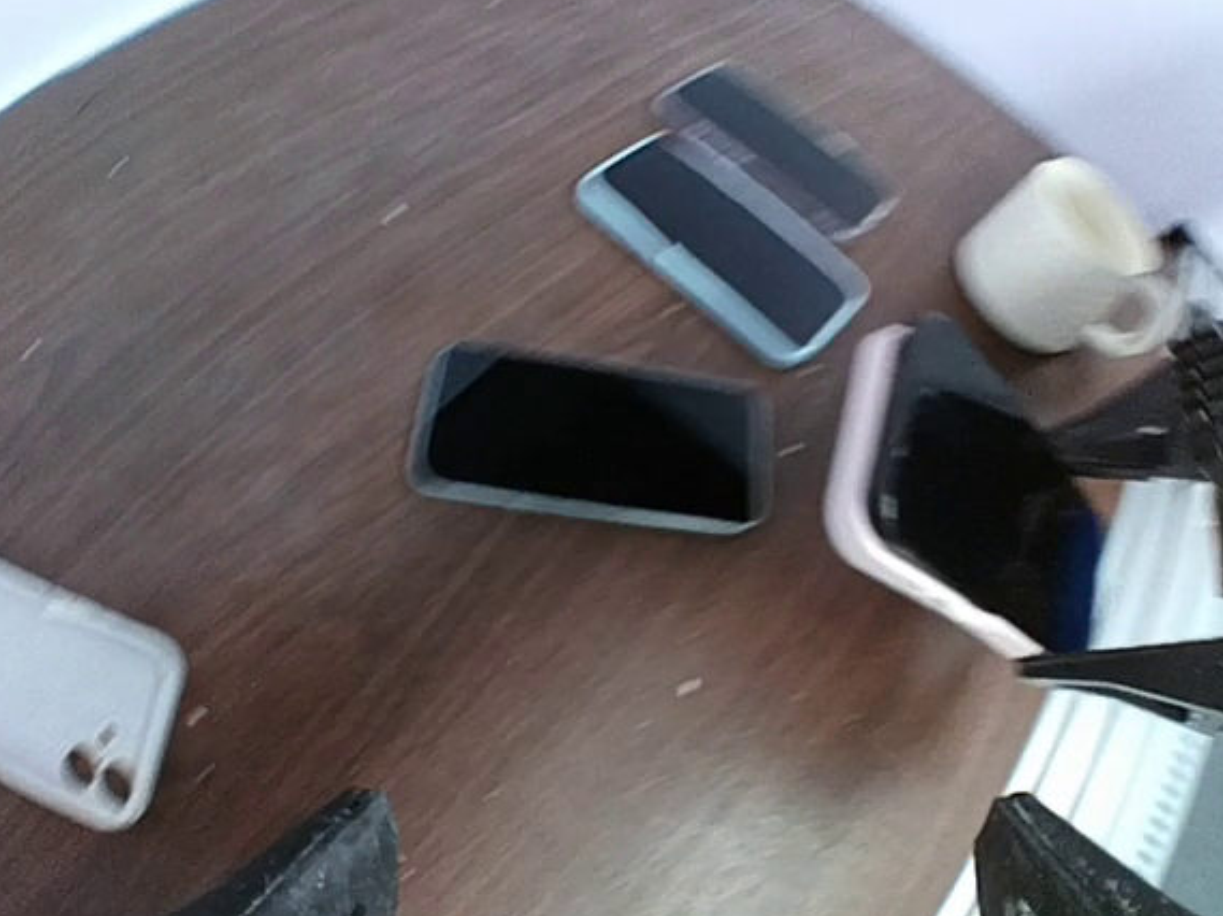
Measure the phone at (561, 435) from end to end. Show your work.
Physical span ≈ 15.4 cm
Edge pixels: (419, 414), (770, 466)
Apparent span = √((770 - 419)² + (466 - 414)²) = 355 px
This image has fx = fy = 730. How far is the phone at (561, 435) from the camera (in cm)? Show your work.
Depth = focal length · physical span / apparent span = 730 · 15.4 / 355 = 31.7 cm
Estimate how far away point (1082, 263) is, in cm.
35.6
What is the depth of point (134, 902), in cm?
18.3
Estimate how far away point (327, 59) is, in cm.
36.5
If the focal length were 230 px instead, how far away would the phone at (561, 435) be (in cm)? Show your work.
Depth = focal length · physical span / apparent span = 230 · 15.4 / 355 = 10.0 cm
